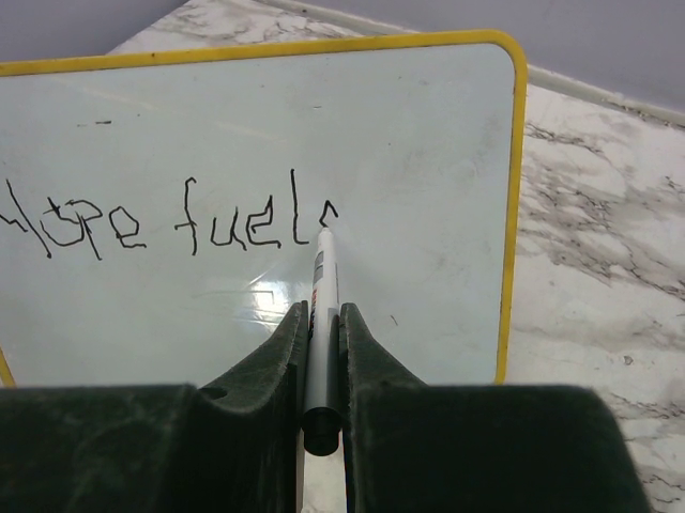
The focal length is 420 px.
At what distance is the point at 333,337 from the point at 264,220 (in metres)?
0.11

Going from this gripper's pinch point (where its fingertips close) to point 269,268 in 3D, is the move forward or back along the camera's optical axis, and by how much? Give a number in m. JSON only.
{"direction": "forward", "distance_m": 0.077}

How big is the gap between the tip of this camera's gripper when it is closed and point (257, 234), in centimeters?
8.8

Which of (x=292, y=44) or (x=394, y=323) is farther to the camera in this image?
(x=394, y=323)

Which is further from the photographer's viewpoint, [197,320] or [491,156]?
[197,320]

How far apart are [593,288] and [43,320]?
0.38 meters

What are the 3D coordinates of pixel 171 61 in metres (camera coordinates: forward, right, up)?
(0.191, -0.080, 0.091)

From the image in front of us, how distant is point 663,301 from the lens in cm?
32.2

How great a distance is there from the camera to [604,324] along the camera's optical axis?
1.028 ft

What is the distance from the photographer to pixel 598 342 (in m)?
0.31

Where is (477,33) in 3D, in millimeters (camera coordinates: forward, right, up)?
(193, 61, 105)

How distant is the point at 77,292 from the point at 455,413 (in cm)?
24.7

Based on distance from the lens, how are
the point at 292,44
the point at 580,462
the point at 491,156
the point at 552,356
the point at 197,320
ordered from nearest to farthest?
the point at 580,462
the point at 292,44
the point at 491,156
the point at 197,320
the point at 552,356

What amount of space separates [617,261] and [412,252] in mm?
221

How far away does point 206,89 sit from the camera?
0.641ft

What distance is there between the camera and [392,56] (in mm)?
194

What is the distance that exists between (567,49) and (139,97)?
47.7 cm

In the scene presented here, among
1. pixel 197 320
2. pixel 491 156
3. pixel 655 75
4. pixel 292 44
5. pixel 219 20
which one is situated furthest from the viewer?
pixel 219 20

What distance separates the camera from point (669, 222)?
36.4 cm

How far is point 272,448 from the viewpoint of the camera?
0.210ft

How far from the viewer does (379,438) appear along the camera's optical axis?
1.27 inches

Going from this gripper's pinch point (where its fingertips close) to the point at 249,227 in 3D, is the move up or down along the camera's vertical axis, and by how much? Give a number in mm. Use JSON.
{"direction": "up", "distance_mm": 37}

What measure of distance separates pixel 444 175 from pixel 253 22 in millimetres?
474

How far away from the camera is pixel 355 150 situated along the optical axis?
208 millimetres

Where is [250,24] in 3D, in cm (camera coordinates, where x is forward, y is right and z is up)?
(55.6, -12.7, 31.6)

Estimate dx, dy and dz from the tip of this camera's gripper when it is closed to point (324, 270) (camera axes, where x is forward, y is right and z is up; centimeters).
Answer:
(2.0, -0.3, 1.5)
